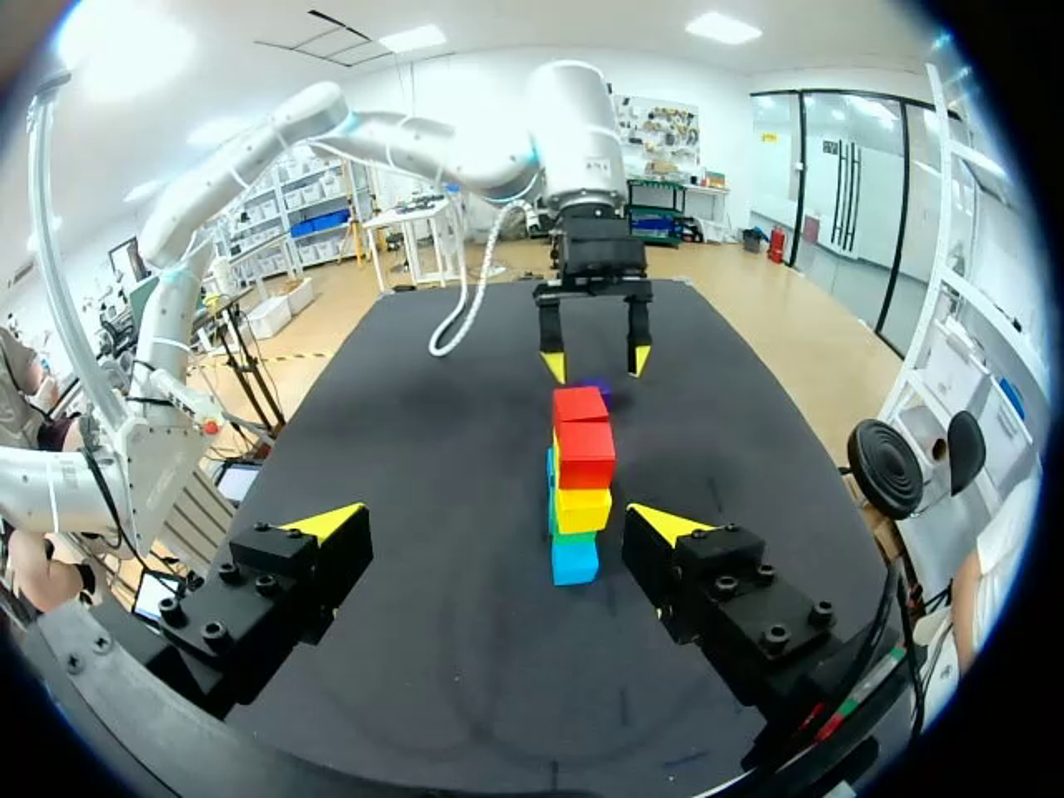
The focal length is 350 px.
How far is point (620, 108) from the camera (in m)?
3.087
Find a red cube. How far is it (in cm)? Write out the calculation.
Pixel: (586, 441)
Edge pixels: (585, 421), (585, 489)
Size in pixels = 489 - 421 = 68 px
Actual size ~ 4.0 cm
Depth = focal length * actual size / size in pixels = 350 * 4.0 / 68 = 20.6 cm
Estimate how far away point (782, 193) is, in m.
2.945
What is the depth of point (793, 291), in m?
2.490
